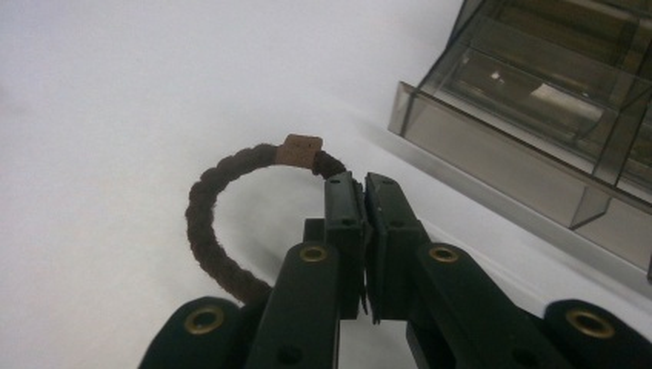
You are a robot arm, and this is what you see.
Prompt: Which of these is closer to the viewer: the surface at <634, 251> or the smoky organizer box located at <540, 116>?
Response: surface at <634, 251>

